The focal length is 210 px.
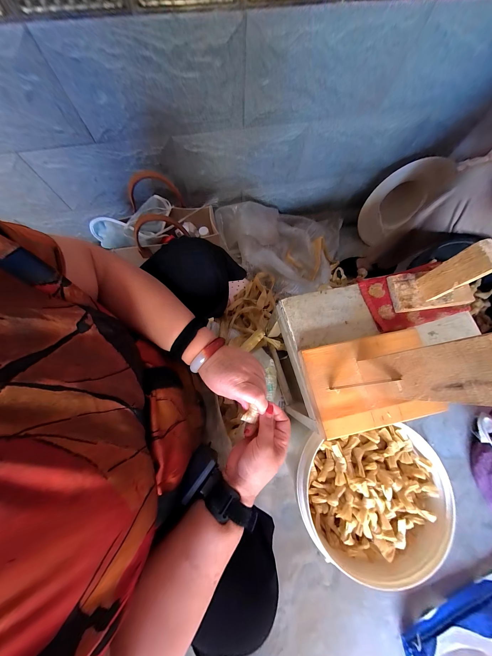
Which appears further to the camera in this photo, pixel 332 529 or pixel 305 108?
pixel 305 108

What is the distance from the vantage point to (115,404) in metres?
0.208

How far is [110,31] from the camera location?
0.405 metres

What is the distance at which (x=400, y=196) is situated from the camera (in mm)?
861

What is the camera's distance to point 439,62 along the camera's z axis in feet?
1.834

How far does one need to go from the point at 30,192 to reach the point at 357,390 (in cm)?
103.1

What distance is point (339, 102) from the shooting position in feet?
1.969

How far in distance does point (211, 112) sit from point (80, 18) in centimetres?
26.6

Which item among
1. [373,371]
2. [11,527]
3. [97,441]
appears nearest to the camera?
[11,527]

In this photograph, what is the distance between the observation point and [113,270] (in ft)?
0.985

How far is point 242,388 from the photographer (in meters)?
0.295

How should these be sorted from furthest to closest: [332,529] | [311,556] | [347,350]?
[311,556], [332,529], [347,350]

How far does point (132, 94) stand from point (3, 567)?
30.77 inches

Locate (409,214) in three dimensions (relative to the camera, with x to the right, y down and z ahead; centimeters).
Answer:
(69.4, -48.4, 91.4)

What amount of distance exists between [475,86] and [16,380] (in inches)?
48.76

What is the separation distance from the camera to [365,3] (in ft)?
1.518

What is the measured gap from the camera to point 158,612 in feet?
0.711

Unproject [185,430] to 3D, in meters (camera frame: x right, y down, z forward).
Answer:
(-0.088, 0.150, 0.314)

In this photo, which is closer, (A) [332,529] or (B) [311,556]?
(A) [332,529]

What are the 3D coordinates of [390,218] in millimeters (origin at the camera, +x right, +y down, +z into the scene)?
(635, -480, 946)

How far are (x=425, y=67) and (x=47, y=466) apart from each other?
1080 mm

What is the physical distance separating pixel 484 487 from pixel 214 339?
102.4cm
